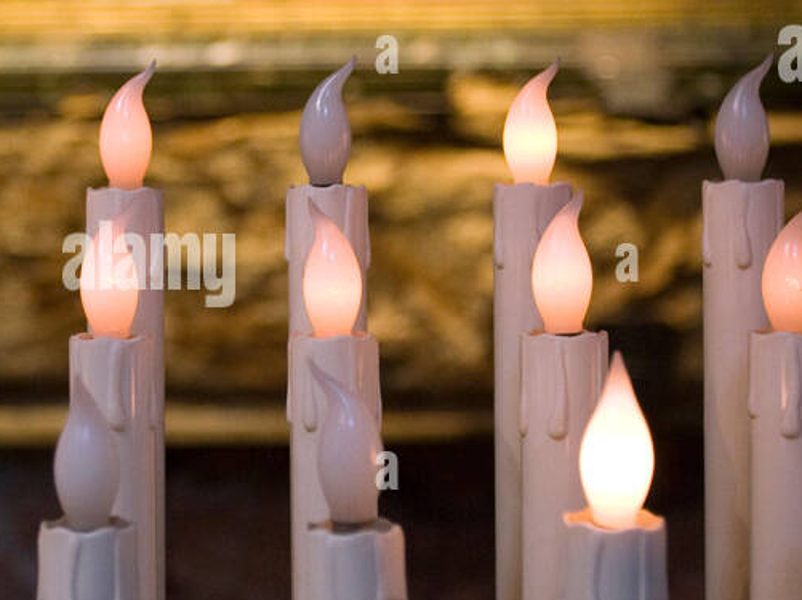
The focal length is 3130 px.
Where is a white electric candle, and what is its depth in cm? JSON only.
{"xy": [511, 327], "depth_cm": 91.8}
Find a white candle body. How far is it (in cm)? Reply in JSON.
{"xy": [729, 493], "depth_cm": 89.8}
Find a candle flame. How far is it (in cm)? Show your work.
Pixel: (615, 453)
Opposite edges: (615, 528), (618, 356)
Size in pixels = √((618 − 615)² + (528 − 356)²) = 172 px
Real size ≈ 4.3 cm
Depth = focal length × real size ÷ size in pixels = 3130 × 4.3 ÷ 172 = 78.2 cm
